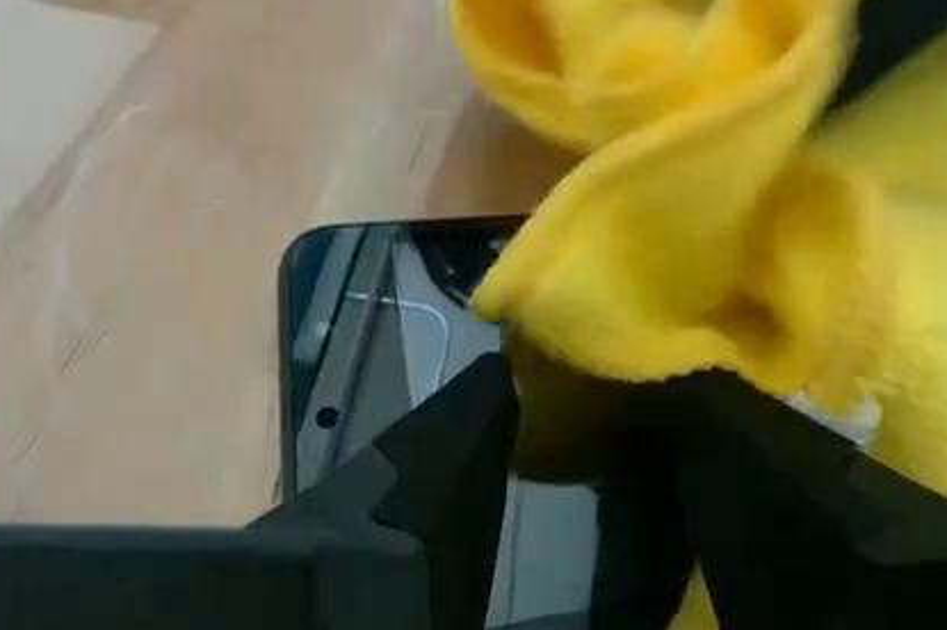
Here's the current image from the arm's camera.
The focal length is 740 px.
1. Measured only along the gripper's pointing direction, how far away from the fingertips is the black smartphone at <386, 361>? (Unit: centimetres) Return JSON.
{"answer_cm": 1.1}
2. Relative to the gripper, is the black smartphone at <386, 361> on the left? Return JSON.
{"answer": true}
